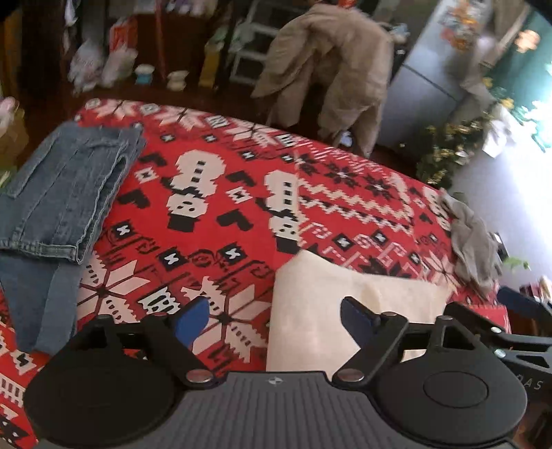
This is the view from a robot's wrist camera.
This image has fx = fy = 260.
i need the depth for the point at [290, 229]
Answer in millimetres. ~331 millimetres
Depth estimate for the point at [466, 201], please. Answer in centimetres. ~116.8 centimetres
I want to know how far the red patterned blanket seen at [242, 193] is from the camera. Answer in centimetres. ~33.7 centimetres
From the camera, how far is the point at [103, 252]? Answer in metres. ~0.232 metres
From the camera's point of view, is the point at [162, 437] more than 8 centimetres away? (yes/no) no
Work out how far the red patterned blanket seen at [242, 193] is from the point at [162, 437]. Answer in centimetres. ~31.9 centimetres
